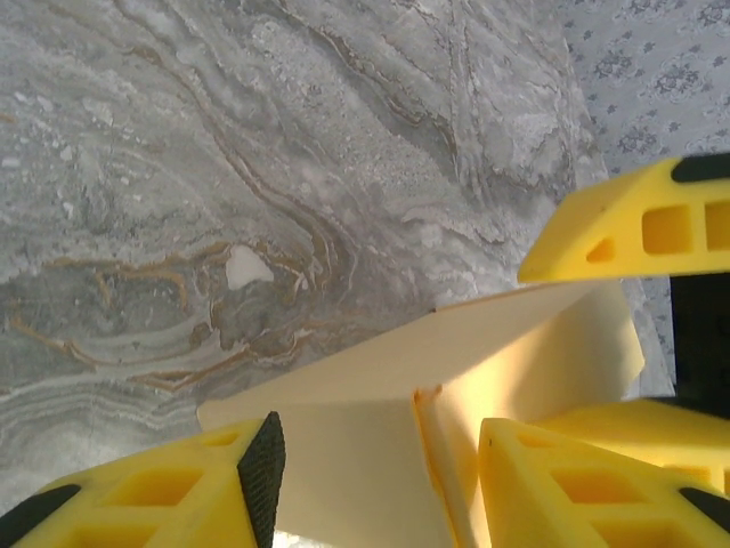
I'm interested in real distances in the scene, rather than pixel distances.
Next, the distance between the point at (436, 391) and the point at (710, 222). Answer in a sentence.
The point at (436, 391) and the point at (710, 222) are 2.8 inches apart.
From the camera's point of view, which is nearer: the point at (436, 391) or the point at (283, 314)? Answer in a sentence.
The nearer to the camera, of the point at (436, 391) and the point at (283, 314), is the point at (436, 391).
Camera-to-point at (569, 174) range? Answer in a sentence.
The image puts the point at (569, 174) at a depth of 19.4 inches.
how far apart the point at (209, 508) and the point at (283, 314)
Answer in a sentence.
Measured point to point, the point at (209, 508) and the point at (283, 314) are 5.3 inches apart.
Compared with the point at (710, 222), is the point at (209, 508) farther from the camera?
No.
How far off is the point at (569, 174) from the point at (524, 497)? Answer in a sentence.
The distance of the point at (524, 497) from the point at (569, 174) is about 19.4 inches.
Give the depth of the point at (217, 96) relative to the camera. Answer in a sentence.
The point at (217, 96) sits 7.5 inches from the camera.
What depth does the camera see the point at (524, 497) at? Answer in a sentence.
Along the camera's viewing axis, the point at (524, 497) is 2.6 inches out.
